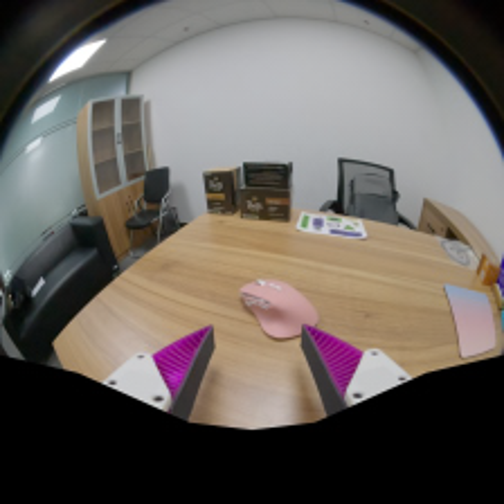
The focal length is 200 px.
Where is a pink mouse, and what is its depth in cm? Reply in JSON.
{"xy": [280, 311], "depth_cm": 24.7}
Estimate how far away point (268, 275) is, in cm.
36.3
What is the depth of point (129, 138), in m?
1.61
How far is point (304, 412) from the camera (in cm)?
15.1
